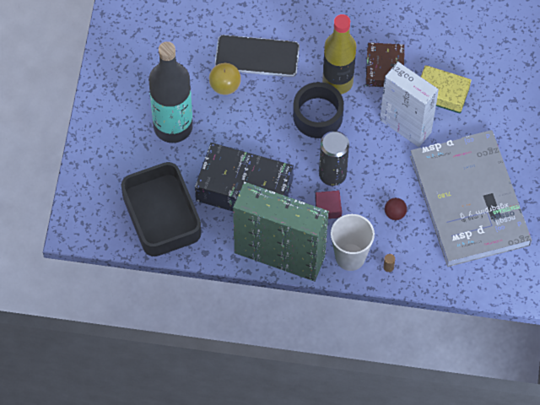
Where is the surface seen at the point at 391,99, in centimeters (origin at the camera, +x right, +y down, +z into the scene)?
(22.6, -19.1, 393.6)

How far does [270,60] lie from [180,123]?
0.248m

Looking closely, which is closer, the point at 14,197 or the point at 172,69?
the point at 172,69

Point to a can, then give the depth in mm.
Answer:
[333, 158], 3867 mm

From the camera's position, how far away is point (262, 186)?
390.7cm

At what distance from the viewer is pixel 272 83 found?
4.071 meters

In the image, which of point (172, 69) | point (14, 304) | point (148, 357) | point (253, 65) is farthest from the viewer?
point (14, 304)

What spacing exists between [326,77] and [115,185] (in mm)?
452

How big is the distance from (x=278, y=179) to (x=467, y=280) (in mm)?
398

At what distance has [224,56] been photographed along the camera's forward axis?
4.086 meters

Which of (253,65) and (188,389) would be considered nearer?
(188,389)

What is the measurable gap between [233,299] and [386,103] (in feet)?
3.522

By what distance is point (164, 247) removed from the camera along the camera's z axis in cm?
389.5

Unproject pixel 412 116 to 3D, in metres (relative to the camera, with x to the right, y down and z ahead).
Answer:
(0.265, -0.160, 3.931)

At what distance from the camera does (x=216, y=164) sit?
3926 mm

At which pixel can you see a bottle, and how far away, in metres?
(340, 56), 3.930 metres

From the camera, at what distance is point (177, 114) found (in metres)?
3.913

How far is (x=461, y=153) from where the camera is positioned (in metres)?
3.980

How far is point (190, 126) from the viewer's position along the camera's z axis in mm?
4001
